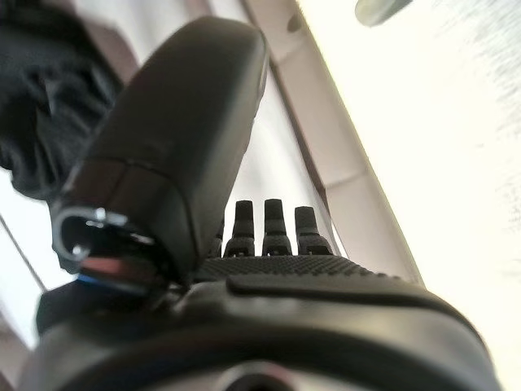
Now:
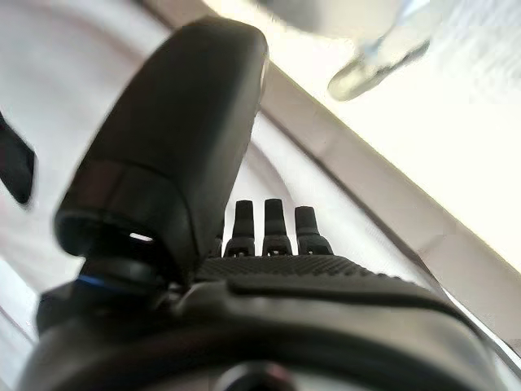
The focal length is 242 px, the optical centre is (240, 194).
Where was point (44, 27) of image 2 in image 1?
out of view
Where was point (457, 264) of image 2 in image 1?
[350, 214]
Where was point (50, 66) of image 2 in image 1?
out of view
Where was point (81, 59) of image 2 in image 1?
out of view
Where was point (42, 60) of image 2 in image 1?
out of view
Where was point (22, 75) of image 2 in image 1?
out of view
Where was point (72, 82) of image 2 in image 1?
out of view
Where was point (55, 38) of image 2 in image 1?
out of view
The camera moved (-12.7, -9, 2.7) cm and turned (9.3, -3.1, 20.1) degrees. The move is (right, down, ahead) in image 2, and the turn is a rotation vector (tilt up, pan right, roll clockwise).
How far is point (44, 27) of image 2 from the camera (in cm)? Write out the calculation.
Match in image 1: out of view, so can't triangulate
Estimated depth ~ 34.0 cm
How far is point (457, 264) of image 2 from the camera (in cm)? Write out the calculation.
Match in image 1: (350, 214)
Lens distortion: small
Corrected for the turn = (350, 214) rotated by (-9.3, 3.1, -20.1) degrees = (375, 211)
Shift in x = 375 - 457 = -82 px
Pixels from centre = 375 - 240 = 135 px
Depth = (focal length * move right - pixels from centre * move ahead) / shift = (242 * (-12.7) - 135 * 2.7) / (-82) = (-3073.4 - 364.5) / (-82) = -3437.9 / (-82) = 41.9 cm
